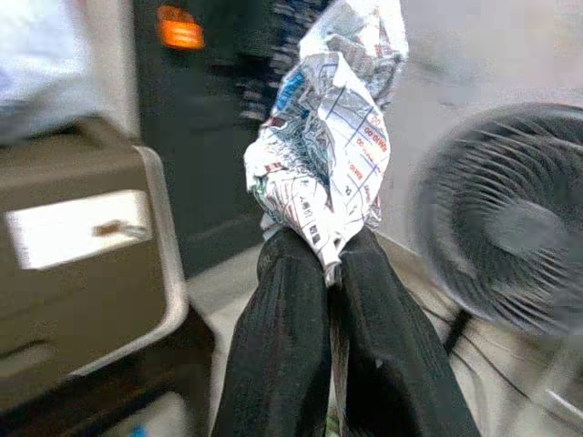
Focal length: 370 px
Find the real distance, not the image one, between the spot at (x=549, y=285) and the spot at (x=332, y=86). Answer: Best guess: 0.449 m.
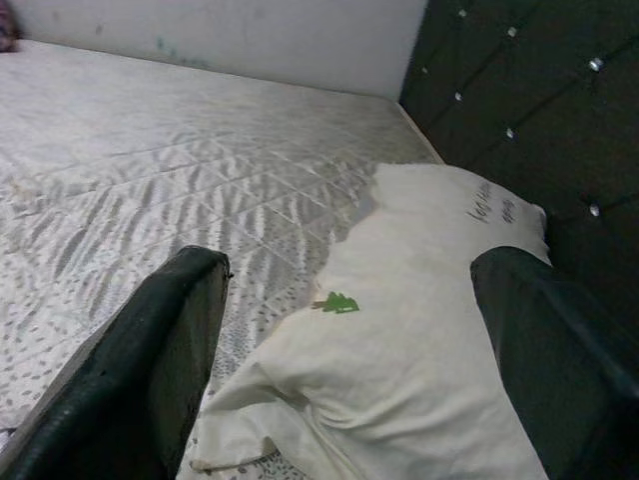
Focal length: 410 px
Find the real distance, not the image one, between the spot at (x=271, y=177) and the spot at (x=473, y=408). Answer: Best guess: 0.624 m.
